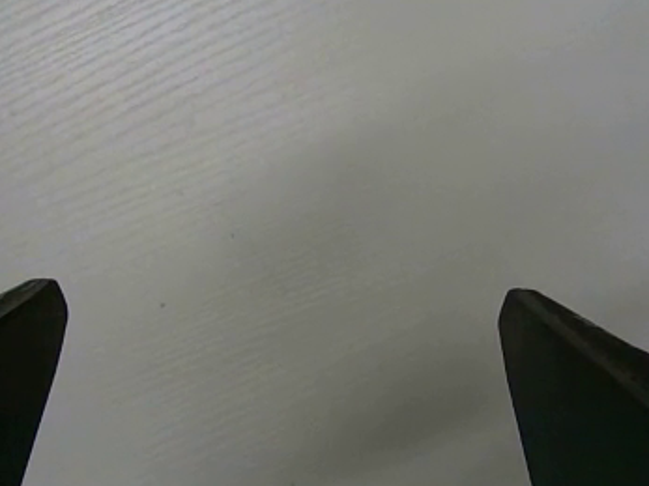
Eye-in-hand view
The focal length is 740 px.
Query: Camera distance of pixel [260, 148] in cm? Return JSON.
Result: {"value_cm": 29.8}
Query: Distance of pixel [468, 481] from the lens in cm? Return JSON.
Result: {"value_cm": 31.2}
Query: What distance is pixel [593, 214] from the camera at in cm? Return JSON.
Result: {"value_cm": 30.3}
